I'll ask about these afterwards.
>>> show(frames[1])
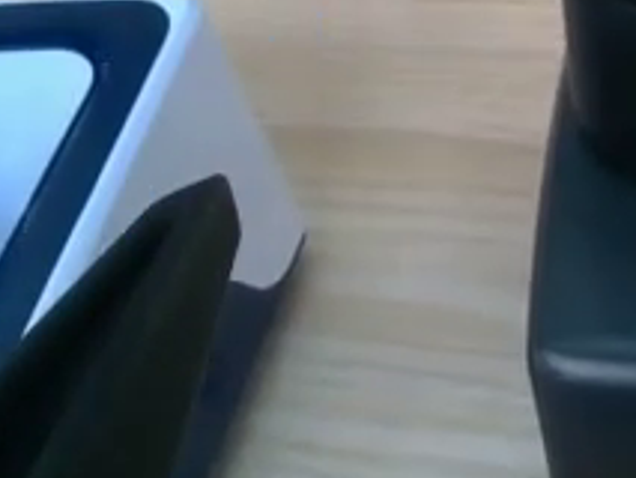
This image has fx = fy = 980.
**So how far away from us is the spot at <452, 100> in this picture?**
10.2 in

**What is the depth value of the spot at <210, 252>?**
4.5 in

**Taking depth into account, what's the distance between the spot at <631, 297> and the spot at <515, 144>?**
6.6 in

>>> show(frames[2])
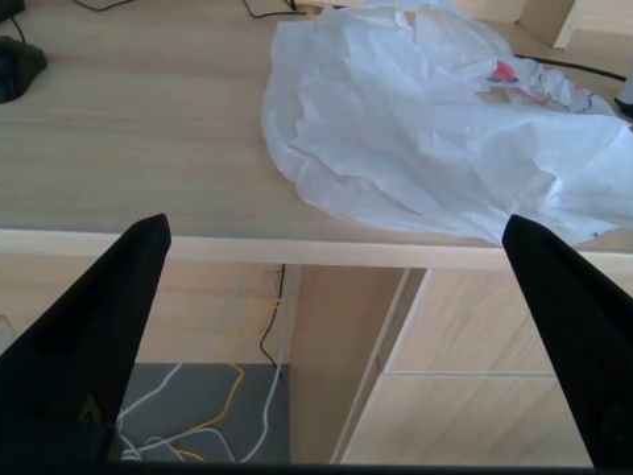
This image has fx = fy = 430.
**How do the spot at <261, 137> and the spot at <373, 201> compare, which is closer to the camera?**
the spot at <373, 201>

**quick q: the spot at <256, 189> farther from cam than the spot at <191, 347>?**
nope

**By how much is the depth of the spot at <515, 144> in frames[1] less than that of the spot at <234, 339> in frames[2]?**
36.2 in

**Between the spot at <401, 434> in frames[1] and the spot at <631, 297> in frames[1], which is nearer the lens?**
the spot at <631, 297> in frames[1]

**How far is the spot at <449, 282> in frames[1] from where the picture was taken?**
8.4 in

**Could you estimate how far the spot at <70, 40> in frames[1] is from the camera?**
8.0 in

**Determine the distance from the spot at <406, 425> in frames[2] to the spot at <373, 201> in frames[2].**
11.9 in

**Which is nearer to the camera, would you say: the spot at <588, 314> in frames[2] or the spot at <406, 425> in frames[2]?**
the spot at <588, 314> in frames[2]

